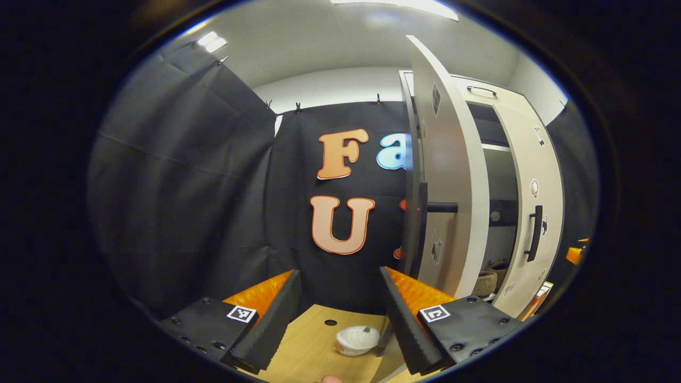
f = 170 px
Q: Along the viewing direction, how far away is the spot at 456,144? [mm] Digits only.
A: 125
Q: What distance is the spot at 382,254 from the camera at? [mm] Digits only.
A: 803
Q: Please identify which of the spot at 368,247 and the spot at 318,146 is nearest the camera.
A: spot at 368,247
Q: How far back from the lens is the spot at 392,287? [mm] Digits only.
A: 105
Q: Looking at this photo, is the spot at 229,207 or the spot at 298,241 farther from where the picture was taken?
A: spot at 298,241
